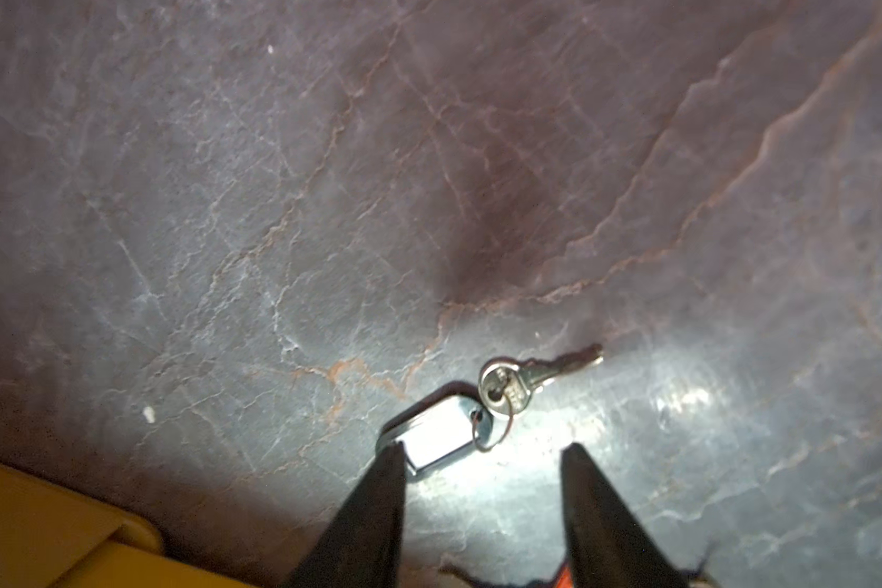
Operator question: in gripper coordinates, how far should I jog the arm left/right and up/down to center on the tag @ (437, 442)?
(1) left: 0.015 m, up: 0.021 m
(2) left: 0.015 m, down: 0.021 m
(2) left: 0.015 m, down: 0.021 m

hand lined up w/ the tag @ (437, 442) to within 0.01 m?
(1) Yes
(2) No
(2) No

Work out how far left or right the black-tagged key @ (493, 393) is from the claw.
right: 0.004 m

